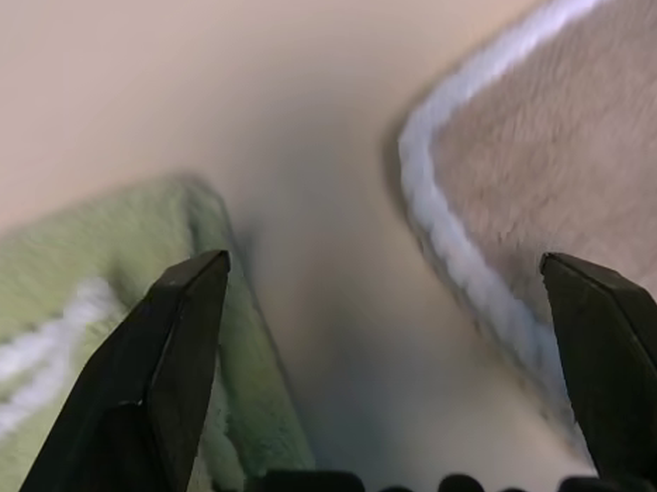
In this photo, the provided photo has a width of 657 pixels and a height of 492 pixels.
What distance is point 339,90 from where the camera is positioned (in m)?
0.181

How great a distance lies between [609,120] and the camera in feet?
0.523

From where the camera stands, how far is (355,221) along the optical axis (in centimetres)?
17.7

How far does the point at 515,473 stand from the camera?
16.4 centimetres

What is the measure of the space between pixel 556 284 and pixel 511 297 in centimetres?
4.5

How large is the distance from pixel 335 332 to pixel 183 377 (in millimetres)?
87

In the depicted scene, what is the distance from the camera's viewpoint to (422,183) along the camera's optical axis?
0.551 feet

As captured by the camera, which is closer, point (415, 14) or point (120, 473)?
point (120, 473)

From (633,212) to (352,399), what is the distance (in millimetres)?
100

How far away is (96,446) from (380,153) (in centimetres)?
12.7

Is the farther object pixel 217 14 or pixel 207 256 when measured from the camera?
pixel 217 14

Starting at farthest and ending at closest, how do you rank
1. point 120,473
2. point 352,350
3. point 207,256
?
point 352,350 → point 207,256 → point 120,473

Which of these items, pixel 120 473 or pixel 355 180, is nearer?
pixel 120 473

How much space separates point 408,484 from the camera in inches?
6.68

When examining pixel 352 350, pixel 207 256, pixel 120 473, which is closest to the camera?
pixel 120 473

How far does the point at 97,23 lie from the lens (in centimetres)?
20.0

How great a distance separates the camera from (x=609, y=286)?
0.097 metres

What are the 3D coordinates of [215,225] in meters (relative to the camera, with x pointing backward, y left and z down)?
(-0.171, 0.034, -0.006)

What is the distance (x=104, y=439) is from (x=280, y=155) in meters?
0.122

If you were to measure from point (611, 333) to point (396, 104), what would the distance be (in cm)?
10.7

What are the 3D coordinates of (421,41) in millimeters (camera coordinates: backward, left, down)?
(-177, -30, -67)

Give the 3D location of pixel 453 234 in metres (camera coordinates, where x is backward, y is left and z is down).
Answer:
(-0.166, -0.037, -0.004)

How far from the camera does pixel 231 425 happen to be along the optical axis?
154mm
